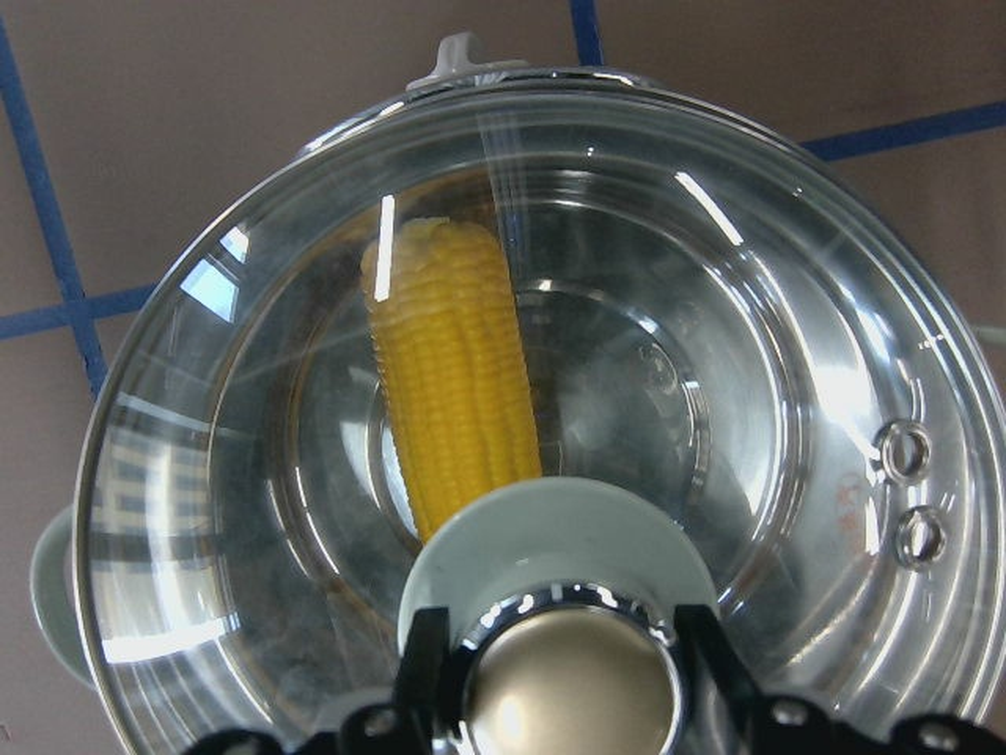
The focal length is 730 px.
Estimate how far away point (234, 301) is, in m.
0.19
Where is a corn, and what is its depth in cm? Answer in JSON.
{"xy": [456, 378], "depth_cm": 23.0}
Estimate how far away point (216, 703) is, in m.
0.21
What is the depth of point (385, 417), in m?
0.27
